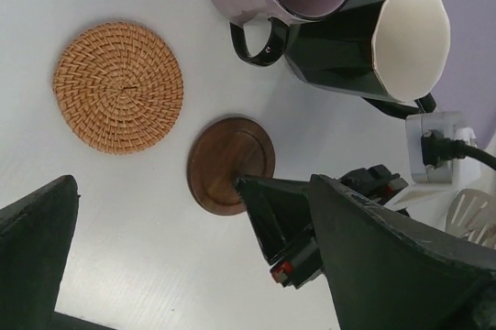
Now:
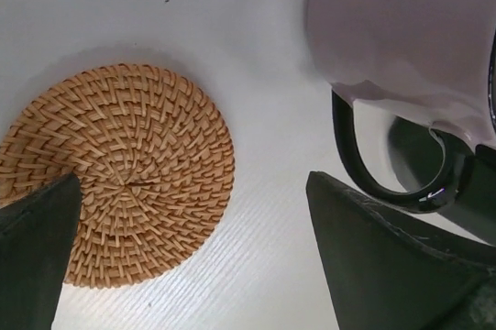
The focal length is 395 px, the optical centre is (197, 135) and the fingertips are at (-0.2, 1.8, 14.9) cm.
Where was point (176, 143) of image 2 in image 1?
[144, 63]
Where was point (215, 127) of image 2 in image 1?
[164, 51]
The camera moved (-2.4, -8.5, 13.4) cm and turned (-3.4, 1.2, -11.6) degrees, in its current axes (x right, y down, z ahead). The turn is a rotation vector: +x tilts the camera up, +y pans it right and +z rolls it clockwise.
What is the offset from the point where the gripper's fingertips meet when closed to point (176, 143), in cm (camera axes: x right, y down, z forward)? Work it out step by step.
Same point in image 1: (144, 63)
Lens distortion: small
Corrected for the turn = (144, 63) rotated by (3.4, -1.2, 11.6) degrees = (153, 28)
Shift in y = 28 − 143 = -115 px
Pixels from centre = 28 − 135 = -107 px
Depth = (focal length × move down − pixels from centre × move ahead) ÷ shift = (395 × (-8.5) − (-107) × 13.4) ÷ (-115) = (-3357.5 − (-1433.8)) ÷ (-115) = -1923.7 ÷ (-115) = 16.7 cm
Right of the camera = (x − centre x) × depth ÷ focal length = (176 − 197) × 16.7 ÷ 395 = -0.9 cm
Down from the camera = (y − centre y) × depth ÷ focal length = (143 − 135) × 16.7 ÷ 395 = 0.3 cm
Offset = (right, down, depth) − fingertips = (-0.9, 0.3, 16.7) − (-0.2, 1.8, 14.9) = (-0.7, -1.5, 1.8) cm
Is that point where the fingertips would close? no
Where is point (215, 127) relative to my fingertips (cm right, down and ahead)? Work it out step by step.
Same point in image 1: (164, 51)
Lens distortion: small
Corrected for the turn = (164, 51) rotated by (3.4, -1.2, 11.6) degrees = (175, 20)
Shift in y = 20 − 127 = -107 px
Pixels from centre = 20 − 135 = -115 px
Depth = (focal length × move down − pixels from centre × move ahead) ÷ shift = (395 × (-8.5) − (-115) × 13.4) ÷ (-107) = (-3357.5 − (-1541)) ÷ (-107) = -1816.5 ÷ (-107) = 17.0 cm
Right of the camera = (x − centre x) × depth ÷ focal length = (215 − 197) × 17.0 ÷ 395 = 0.8 cm
Down from the camera = (y − centre y) × depth ÷ focal length = (127 − 135) × 17.0 ÷ 395 = -0.3 cm
Offset = (right, down, depth) − fingertips = (0.8, -0.3, 17.0) − (-0.2, 1.8, 14.9) = (1.0, -2.1, 2.1) cm
Is that point where the fingertips would close? no
